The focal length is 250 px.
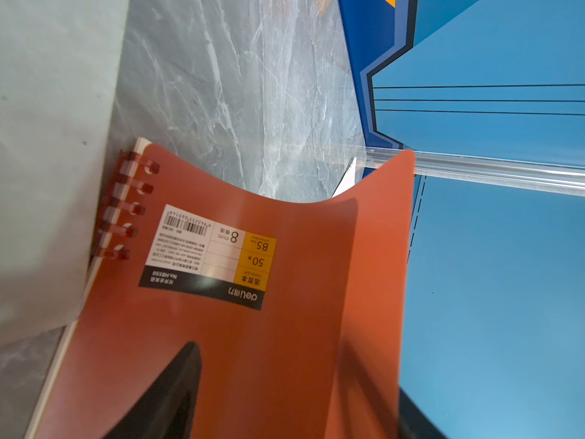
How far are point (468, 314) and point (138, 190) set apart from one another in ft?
2.353

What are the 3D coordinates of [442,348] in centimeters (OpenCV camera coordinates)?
(34.8, 28.1, 60.5)

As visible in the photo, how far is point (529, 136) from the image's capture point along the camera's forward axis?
503mm

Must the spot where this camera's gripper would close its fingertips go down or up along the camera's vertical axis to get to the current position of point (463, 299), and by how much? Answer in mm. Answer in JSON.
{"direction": "down", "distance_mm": 125}

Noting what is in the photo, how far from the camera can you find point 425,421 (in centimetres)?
6.5

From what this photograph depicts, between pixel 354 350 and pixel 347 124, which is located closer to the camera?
pixel 354 350

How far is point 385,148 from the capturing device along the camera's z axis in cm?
70.3

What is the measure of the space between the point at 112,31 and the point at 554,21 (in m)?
0.450

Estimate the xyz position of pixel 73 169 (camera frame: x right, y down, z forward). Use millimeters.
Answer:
(-84, -18, 87)

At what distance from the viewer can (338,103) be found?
1.163 feet

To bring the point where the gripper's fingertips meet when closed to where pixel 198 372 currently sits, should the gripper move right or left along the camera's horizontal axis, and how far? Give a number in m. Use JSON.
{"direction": "left", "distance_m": 0.029}

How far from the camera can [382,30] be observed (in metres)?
0.362

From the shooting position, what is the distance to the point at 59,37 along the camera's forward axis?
0.250 feet

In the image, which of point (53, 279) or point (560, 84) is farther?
point (560, 84)

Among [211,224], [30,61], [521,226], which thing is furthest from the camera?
[521,226]

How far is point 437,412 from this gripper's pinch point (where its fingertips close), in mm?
691

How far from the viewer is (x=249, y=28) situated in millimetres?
161

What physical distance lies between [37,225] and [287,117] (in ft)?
0.647

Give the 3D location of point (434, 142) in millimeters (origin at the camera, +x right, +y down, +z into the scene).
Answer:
(337, -174, 610)

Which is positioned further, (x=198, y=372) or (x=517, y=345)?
(x=517, y=345)

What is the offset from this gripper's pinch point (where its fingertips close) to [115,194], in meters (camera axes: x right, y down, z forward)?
(-0.071, -0.059, 0.006)

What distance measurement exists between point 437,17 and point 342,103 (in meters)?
0.145

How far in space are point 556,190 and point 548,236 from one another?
0.324 ft

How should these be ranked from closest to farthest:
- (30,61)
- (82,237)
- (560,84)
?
(30,61) → (82,237) → (560,84)

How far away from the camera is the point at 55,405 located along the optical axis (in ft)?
0.317

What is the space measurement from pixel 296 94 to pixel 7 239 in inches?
8.95

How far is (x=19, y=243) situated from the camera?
0.078m
